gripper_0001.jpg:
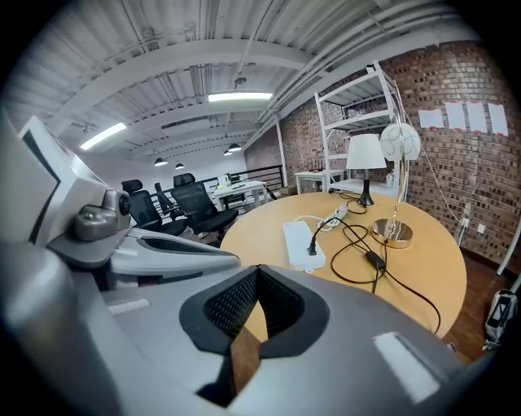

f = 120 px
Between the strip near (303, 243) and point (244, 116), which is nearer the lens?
the strip near (303, 243)
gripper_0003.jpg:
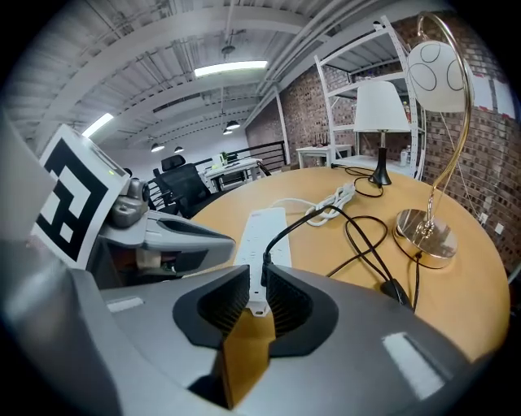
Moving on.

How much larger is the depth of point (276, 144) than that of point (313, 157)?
0.78 meters
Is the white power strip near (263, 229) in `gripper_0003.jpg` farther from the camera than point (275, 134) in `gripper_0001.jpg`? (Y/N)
N
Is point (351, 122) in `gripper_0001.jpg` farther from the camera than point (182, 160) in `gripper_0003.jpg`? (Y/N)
N
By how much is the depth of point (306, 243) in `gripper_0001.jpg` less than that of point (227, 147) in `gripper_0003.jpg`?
4.68 meters
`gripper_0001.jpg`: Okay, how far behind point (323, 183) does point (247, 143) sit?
3.33 meters
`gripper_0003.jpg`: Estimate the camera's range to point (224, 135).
4.84 meters
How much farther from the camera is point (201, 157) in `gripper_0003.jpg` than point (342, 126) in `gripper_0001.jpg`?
3.55 meters
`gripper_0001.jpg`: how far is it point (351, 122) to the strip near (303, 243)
1.58 meters
